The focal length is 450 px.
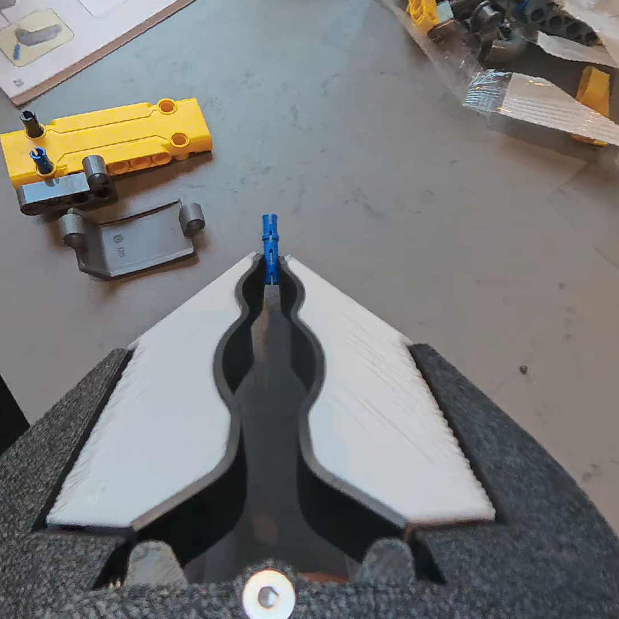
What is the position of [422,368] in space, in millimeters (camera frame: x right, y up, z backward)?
(22, -12, -94)

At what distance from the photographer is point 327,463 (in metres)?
0.07

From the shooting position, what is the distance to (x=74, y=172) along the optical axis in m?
0.15

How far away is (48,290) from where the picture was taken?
0.511ft

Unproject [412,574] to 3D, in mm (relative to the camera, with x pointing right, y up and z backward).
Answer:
(13, -33, -59)

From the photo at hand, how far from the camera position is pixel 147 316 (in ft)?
0.51

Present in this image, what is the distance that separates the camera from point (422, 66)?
0.20m

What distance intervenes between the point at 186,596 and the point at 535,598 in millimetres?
42

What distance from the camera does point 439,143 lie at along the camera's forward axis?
0.19 meters

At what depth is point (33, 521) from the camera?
0.06 m

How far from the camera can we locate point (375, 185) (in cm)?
18.0

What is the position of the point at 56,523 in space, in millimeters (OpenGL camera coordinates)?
(-35, -30, -61)

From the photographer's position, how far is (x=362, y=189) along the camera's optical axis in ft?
0.59
